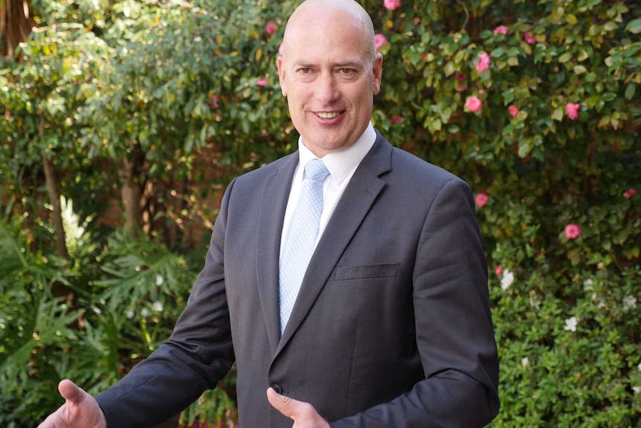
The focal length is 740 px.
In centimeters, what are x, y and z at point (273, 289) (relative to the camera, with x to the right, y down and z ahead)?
(-11, 17, 170)

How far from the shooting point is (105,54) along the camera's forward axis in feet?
17.3

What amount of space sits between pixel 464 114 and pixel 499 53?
63cm

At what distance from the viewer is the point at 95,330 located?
5.33 m

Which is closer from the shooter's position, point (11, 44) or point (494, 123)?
point (494, 123)

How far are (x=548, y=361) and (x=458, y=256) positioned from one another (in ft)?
9.10

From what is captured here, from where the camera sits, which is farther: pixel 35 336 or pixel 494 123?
pixel 35 336

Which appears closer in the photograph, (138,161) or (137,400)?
(137,400)

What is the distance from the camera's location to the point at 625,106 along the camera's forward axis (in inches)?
145

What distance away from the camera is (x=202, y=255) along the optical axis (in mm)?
5711

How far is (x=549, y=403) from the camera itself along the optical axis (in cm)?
408

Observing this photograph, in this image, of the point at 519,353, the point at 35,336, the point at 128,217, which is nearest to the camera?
the point at 519,353

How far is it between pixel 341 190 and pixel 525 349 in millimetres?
2779

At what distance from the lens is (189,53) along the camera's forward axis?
14.9ft

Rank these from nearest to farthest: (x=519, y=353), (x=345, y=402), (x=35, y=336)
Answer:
(x=345, y=402)
(x=519, y=353)
(x=35, y=336)

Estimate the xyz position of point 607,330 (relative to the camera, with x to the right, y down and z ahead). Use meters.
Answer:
(1.58, 0.64, 4.05)

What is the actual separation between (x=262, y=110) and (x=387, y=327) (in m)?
2.97

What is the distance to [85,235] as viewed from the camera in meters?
6.20

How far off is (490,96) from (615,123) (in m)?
0.71

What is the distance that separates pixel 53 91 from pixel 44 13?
2.75 feet

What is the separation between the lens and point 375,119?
13.5 feet

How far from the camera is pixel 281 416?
1.71 metres

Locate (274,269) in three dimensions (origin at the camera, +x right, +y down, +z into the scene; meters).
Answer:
(-0.11, 0.13, 1.72)
